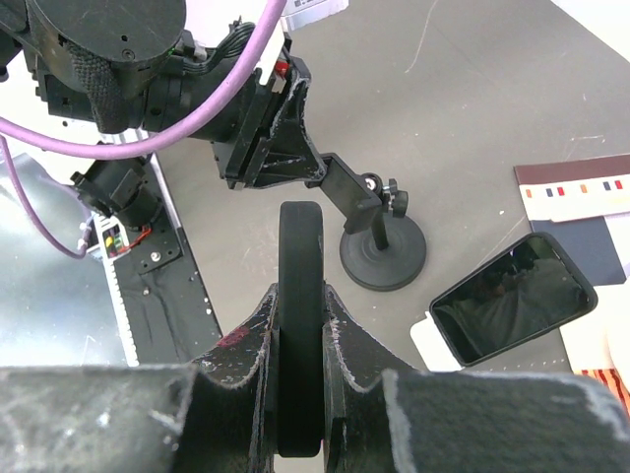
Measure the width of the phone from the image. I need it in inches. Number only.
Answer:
2.9
